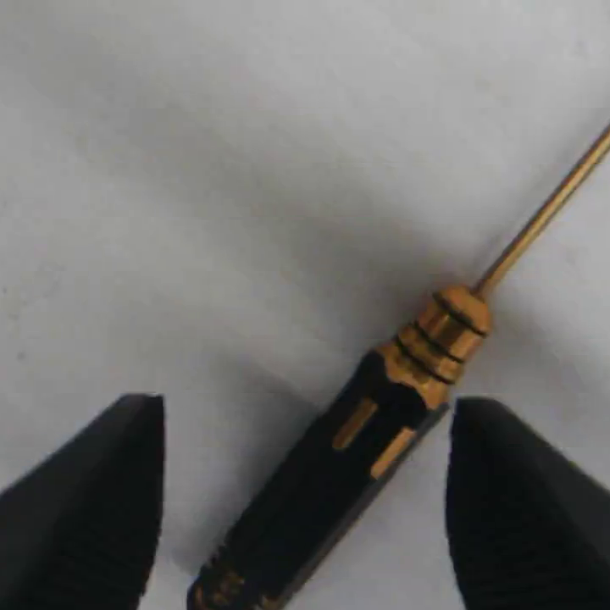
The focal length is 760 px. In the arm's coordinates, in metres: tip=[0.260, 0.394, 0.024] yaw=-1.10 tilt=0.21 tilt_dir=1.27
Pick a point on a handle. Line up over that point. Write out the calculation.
Handle: pixel (343, 469)
Where the gripper would land: (329, 378)
Offset right in the picture ≈ 0.005 m
Offset up in the picture ≈ -0.013 m
Picture right, in the arm's axes = (cos(yaw), sin(yaw)) = (cos(-1.10), sin(-1.10)) = (0.454, -0.891)
Picture up, in the arm's axes = (-sin(yaw), cos(yaw)) = (0.891, 0.454)
Move = offset right · picture right + offset up · picture up = 0.005 · (0.454, -0.891) + (-0.013) · (0.891, 0.454) = (-0.009, -0.010) m
Goal = tip + move = (0.260, 0.394) + (-0.009, -0.010) = (0.251, 0.384) m
Distance to move = √((-0.009)² + (-0.010)²) = 0.013 m
Already lined up (within 0.02 m)? 0.013 < 0.02, so yes
